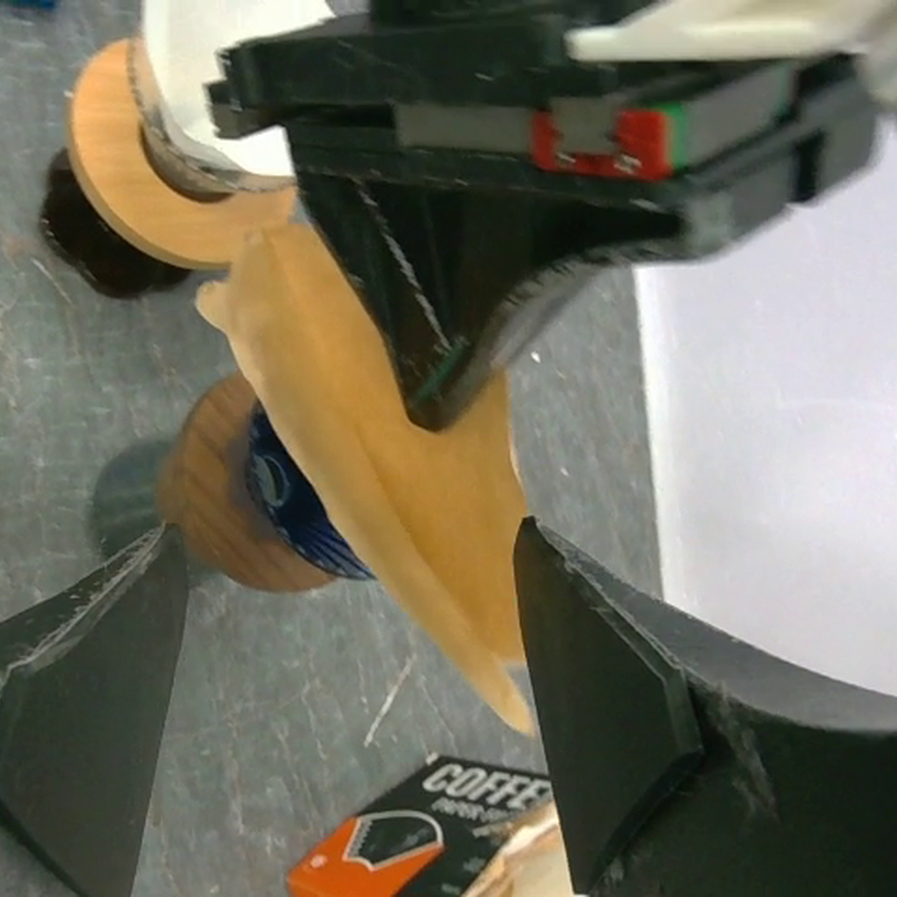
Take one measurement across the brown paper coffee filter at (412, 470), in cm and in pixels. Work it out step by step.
Physical size: about 5.0 cm
Edges: (334, 520), (509, 410)
Size in the image = sqrt((509 - 334)^2 + (520 - 410)^2) = 207 px
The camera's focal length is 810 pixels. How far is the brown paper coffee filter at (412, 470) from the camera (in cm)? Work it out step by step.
Distance from the camera = focal length * physical size / size in the image = 810 * 5.0 / 207 = 19.6 cm
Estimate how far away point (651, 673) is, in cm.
8.1
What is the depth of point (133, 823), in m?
0.11
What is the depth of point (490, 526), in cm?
18.8
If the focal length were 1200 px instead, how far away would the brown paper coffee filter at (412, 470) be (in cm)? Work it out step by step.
Distance from the camera = focal length * physical size / size in the image = 1200 * 5.0 / 207 = 29.0 cm
